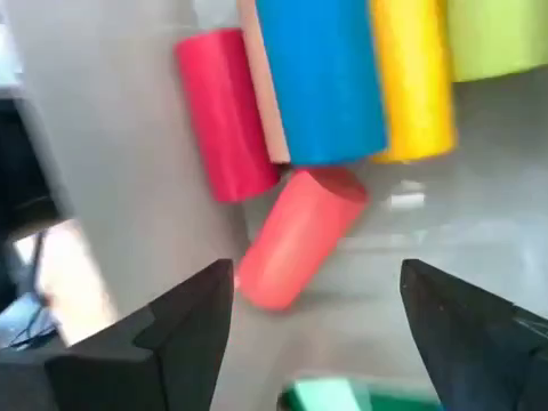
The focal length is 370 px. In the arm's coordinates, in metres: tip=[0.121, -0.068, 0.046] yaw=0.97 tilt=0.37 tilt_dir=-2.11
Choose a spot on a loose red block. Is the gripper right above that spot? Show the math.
Loose red block: at (299, 238)
Where the gripper would land: (343, 231)
Gap right in the picture ~ -0.016 m
Gap up in the picture ~ -0.002 m
Picture right, in the arm's axes = (cos(yaw), sin(yaw)) = (cos(0.97), sin(0.97)) = (0.565, 0.825)
Picture up, in the arm's axes = (-sin(yaw), cos(yaw)) = (-0.825, 0.565)
Move = gap right * picture right + gap up * picture up = -0.016 * (0.565, 0.825) + (-0.002) * (-0.825, 0.565) = (-0.007, -0.014) m
Goal = tip + move = (0.121, -0.068) + (-0.007, -0.014) = (0.114, -0.082) m
Distance to move = sqrt((-0.007)**2 + (-0.014)**2) = 0.016 m
Lined up (within 0.02 m)? 0.016 < 0.02, so yes
